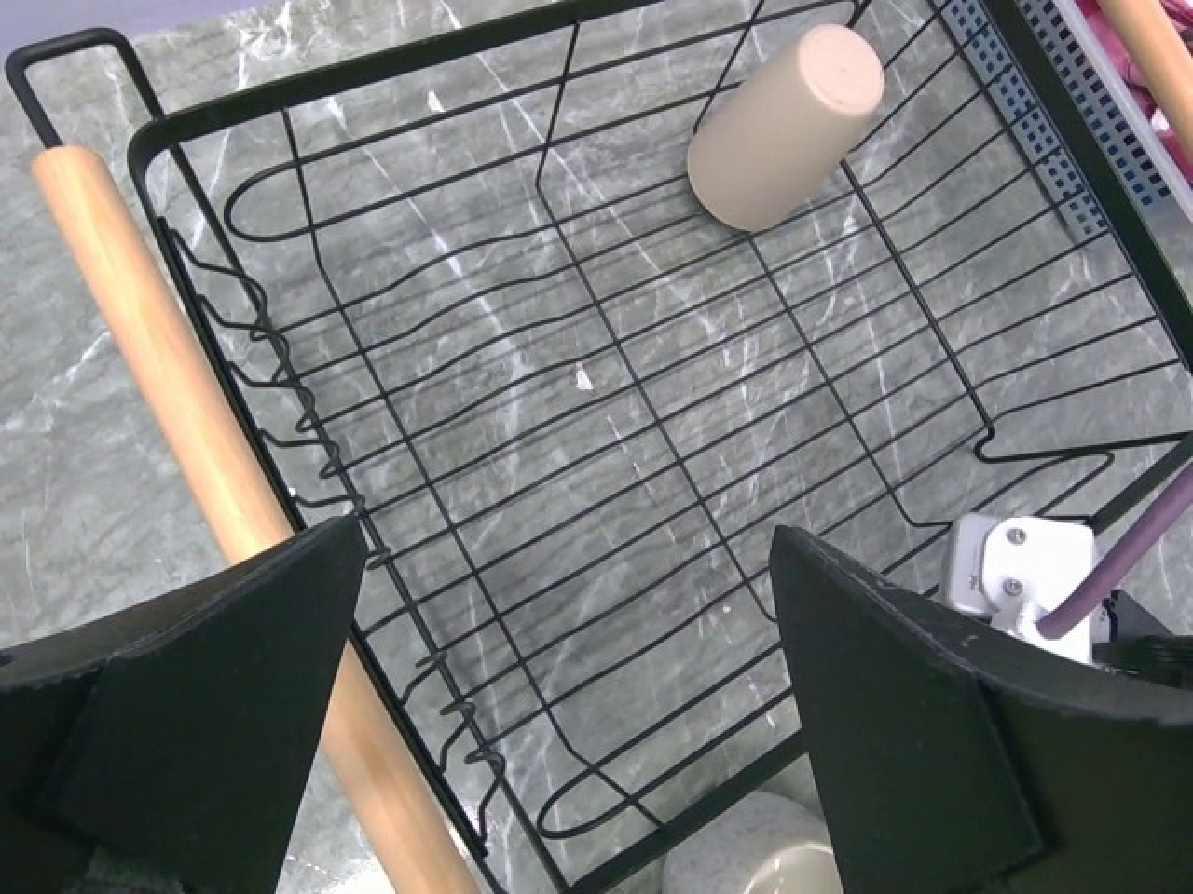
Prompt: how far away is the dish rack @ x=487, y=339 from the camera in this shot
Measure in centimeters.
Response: about 42.9 cm

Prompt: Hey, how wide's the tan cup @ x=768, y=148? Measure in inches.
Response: about 2.7 in

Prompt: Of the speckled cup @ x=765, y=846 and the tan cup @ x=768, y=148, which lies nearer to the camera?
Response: the speckled cup

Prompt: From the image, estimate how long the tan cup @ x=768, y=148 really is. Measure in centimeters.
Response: about 12.5 cm

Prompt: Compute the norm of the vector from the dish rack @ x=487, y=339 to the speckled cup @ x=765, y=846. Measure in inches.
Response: about 11.9 in

